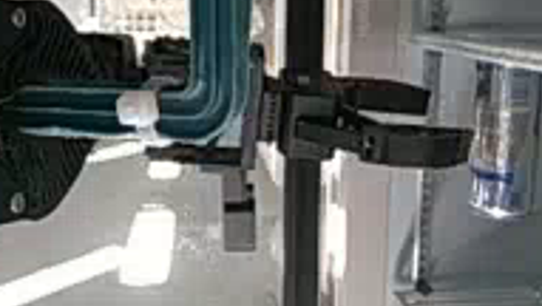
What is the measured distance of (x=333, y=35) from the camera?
0.65 metres

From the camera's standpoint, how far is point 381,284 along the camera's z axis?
699 millimetres

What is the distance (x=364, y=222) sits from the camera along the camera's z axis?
68.0cm

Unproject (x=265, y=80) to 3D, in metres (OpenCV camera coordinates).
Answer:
(-0.004, -0.058, 0.490)

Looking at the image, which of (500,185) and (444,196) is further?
(444,196)

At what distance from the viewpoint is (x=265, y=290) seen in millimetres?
741

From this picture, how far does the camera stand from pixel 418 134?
453 mm

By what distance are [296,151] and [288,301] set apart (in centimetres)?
27.9

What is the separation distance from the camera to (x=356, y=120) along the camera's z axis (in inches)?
18.95

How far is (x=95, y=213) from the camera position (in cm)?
78.0

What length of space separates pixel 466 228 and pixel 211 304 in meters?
0.32

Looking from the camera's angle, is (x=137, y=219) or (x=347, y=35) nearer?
(x=347, y=35)

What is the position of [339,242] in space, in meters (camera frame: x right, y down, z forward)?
(0.075, 0.097, 0.683)

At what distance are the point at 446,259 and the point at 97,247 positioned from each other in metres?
0.42

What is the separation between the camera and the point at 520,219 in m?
0.70

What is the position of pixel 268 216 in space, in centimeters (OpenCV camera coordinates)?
(-0.3, 7.3, 72.3)

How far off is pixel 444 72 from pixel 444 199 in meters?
0.14

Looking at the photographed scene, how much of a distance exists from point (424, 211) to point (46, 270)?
48.4 centimetres

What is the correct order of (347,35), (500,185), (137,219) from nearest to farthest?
1. (500,185)
2. (347,35)
3. (137,219)

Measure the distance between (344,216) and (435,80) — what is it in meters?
0.18

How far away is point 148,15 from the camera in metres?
0.71

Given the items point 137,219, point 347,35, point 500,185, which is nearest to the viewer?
point 500,185
